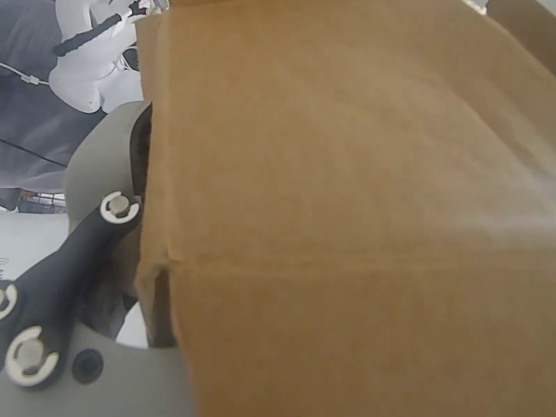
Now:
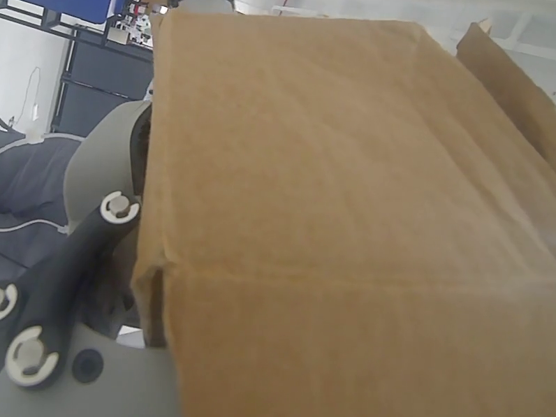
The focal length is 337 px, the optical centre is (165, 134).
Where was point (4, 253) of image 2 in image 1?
out of view
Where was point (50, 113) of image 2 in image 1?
out of view
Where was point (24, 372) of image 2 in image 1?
on the gripper
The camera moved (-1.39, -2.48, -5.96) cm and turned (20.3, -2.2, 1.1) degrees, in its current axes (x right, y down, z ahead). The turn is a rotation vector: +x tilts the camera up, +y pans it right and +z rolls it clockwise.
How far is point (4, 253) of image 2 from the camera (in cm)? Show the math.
Same point in image 1: out of view, so can't triangulate
Depth ≈ 70.4 cm
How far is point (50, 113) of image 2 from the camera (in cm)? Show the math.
Same point in image 1: out of view, so can't triangulate
Depth ≈ 481.9 cm
